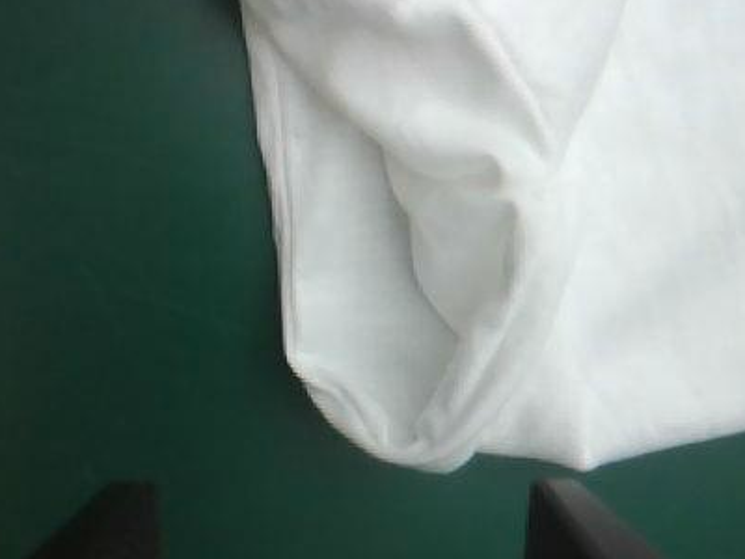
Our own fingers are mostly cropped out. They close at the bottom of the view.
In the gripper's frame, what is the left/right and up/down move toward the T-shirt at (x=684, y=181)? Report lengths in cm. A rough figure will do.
right by 8cm, up by 2cm

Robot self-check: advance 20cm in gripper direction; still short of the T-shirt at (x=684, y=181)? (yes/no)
no

